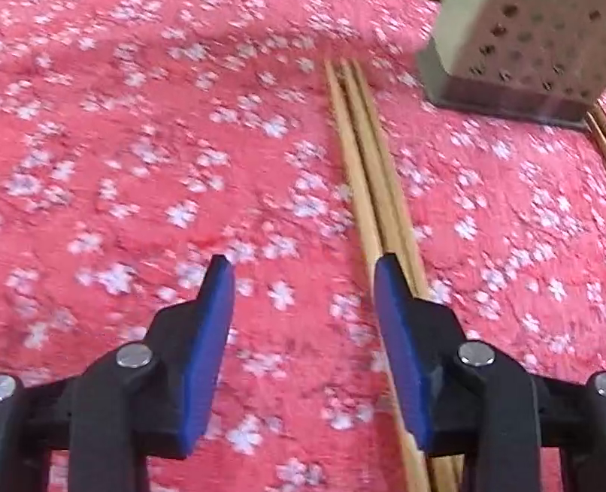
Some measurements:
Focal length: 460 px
- the grey perforated utensil holder @ (542, 42)/the red floral table @ (8, 155) farther from lens: The grey perforated utensil holder
- farther from camera (the point at (192, 247) vs the point at (544, 225)): The point at (544, 225)
- distance the grey perforated utensil holder @ (542, 42) to the red floral table @ (8, 155): 12 in
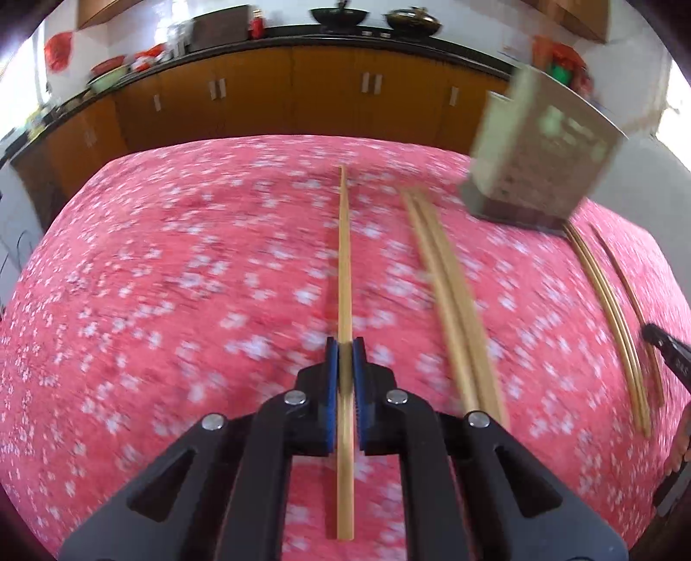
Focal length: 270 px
- the grey perforated utensil holder @ (540, 156)/the point at (369, 64) farther from lens: The point at (369, 64)
- distance the pink flowered cloth @ (173, 281) to the point at (369, 64): 51 in
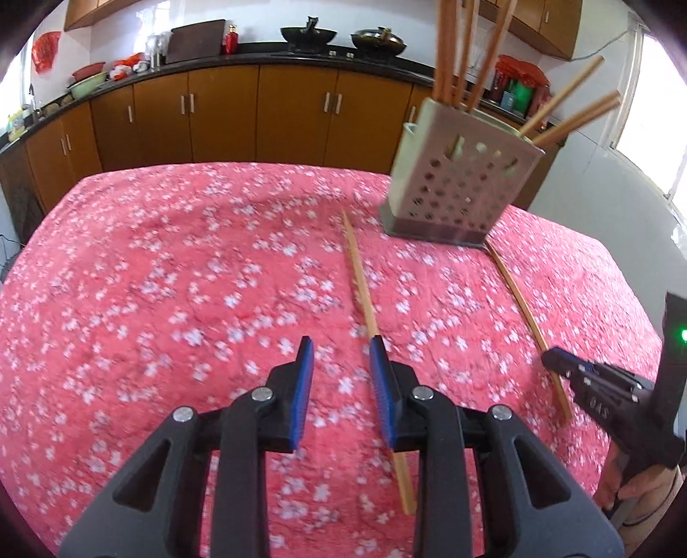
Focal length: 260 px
- the pink floral tablecloth @ (171, 279)/the perforated grey utensil holder @ (459, 189) farther from lens: The perforated grey utensil holder
- distance the perforated grey utensil holder @ (459, 189) to the pink floral tablecloth @ (171, 279): 11 in
